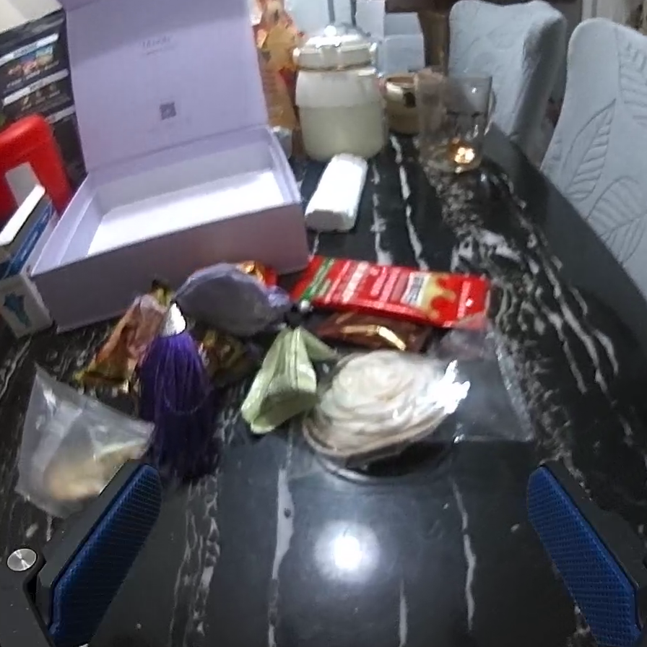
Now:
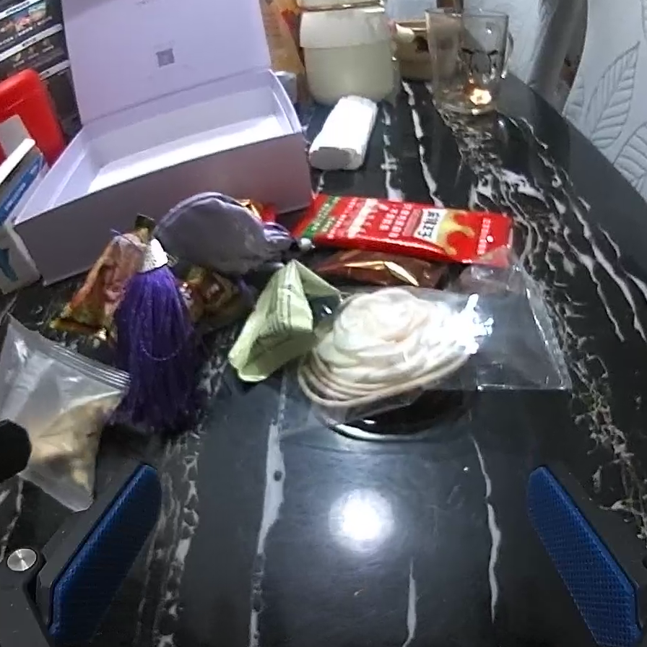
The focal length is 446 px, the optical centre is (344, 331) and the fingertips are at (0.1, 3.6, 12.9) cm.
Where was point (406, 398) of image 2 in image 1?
[396, 448]
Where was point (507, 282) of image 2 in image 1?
[481, 348]
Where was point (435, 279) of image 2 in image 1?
[420, 341]
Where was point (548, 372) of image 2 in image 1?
[514, 427]
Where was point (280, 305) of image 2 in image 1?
[288, 368]
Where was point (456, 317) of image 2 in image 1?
[438, 379]
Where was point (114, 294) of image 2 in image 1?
[136, 352]
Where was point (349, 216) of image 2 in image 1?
[343, 280]
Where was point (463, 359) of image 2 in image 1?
[443, 416]
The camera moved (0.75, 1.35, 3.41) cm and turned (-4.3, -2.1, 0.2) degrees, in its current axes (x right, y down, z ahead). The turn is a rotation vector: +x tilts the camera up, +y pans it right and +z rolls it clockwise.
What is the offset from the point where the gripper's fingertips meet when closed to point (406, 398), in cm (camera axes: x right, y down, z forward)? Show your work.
Match in image 1: (396, 448)
Lens distortion: too large to triangulate
Depth ≈ 16.9 cm
Right of the camera = (x - centre x) × depth / focal length = (406 - 344) × 16.9 / 446 = 2.3 cm
Down from the camera = (y - centre y) × depth / focal length = (398 - 331) × 16.9 / 446 = 2.5 cm
Offset = (right, down, depth) - fingertips = (2.3, 2.5, 16.9) - (0.1, 3.6, 12.9) = (2.2, -1.1, 4.0) cm
Would closing now pinch that exact spot? no
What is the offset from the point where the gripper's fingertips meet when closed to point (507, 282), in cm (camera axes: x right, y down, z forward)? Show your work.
Match in image 1: (481, 348)
Lens distortion: too large to triangulate
Depth ≈ 19.0 cm
Right of the camera ≈ 7.3 cm
Down from the camera ≈ -2.2 cm
Offset = (right, down, depth) - fingertips = (7.3, -2.2, 19.0) - (0.1, 3.6, 12.9) = (7.2, -5.8, 6.1) cm
Would closing now pinch that exact spot? no
